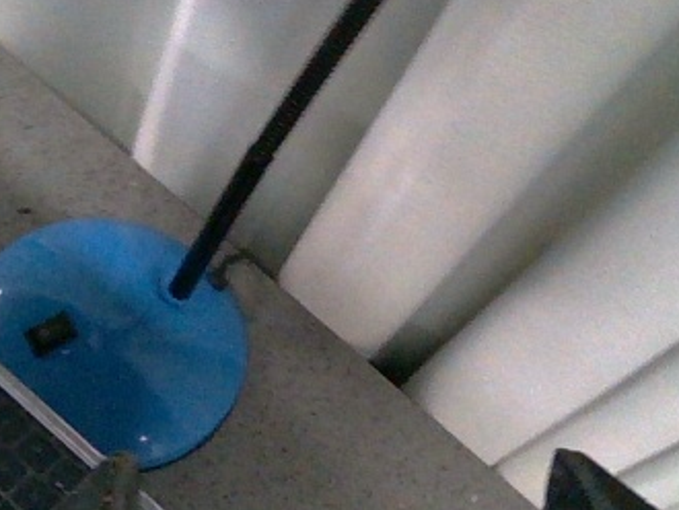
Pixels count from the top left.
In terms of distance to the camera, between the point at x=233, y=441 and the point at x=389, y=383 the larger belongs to the point at x=389, y=383.
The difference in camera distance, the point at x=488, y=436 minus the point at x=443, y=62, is 111mm.
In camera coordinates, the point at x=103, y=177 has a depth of 468mm.
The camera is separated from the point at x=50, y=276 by 395mm.
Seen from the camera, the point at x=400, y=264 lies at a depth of 415mm.
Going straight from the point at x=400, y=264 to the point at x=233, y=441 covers 122mm.
